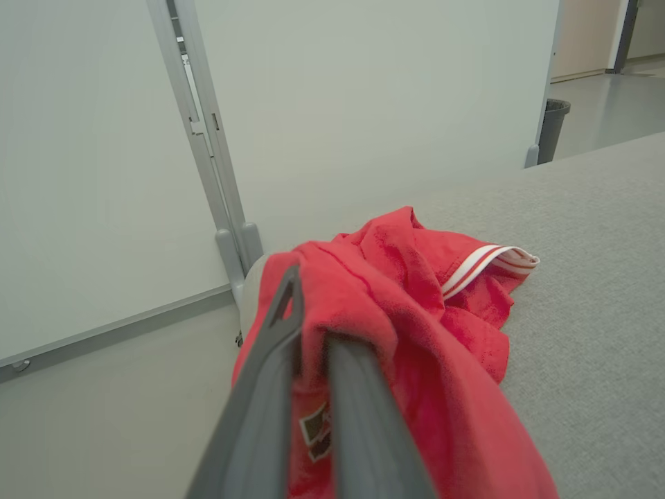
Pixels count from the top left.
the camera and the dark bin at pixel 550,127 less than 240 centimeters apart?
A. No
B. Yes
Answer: B
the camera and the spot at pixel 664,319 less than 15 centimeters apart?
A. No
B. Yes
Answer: A
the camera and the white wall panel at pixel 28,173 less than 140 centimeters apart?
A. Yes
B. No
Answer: A
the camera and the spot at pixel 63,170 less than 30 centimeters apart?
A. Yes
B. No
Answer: B
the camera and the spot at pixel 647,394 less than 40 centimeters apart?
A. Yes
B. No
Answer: A
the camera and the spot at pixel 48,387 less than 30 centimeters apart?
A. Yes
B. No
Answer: B
